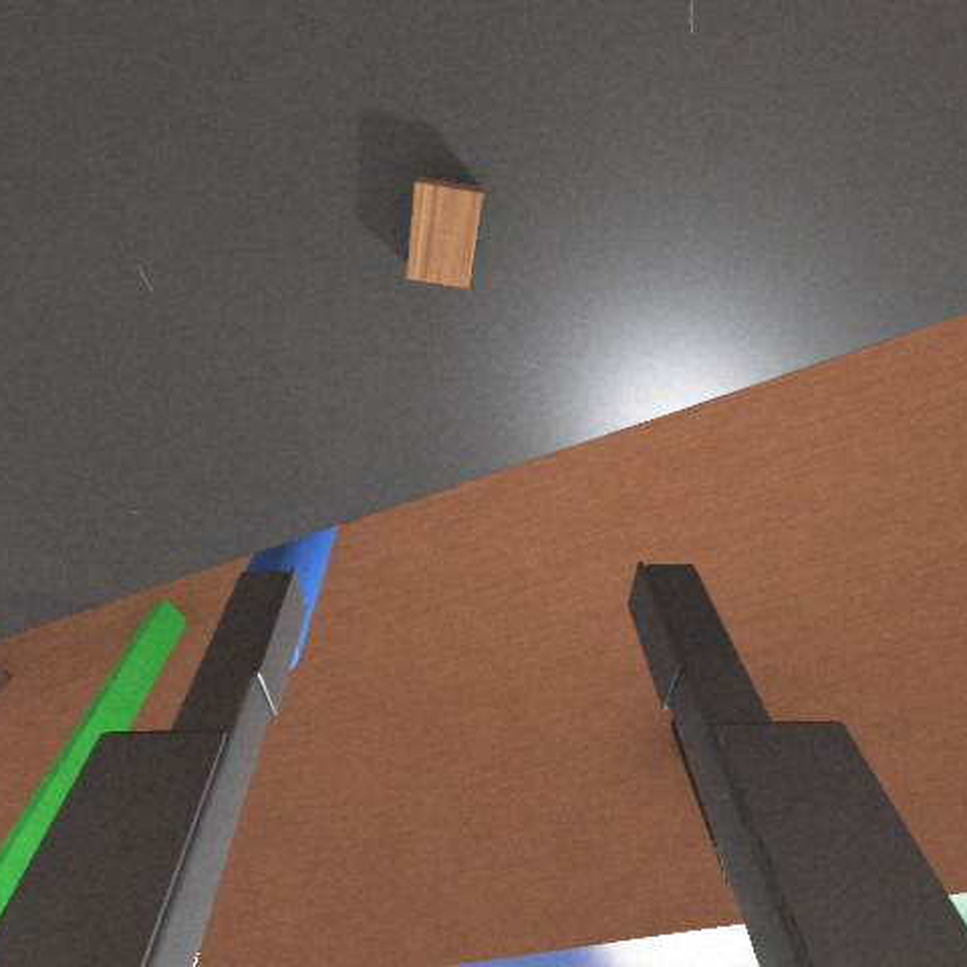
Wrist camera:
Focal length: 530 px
the block at 444,232 along-axis offset from the fingertips (millimetres):
257
side offset from the gripper to the block at 444,232 (millimetres; count right as positive):
-10
point 641,385 z distance from camera (millimetres):
417
gripper advance to level with point 230,401 (millimetres):
286
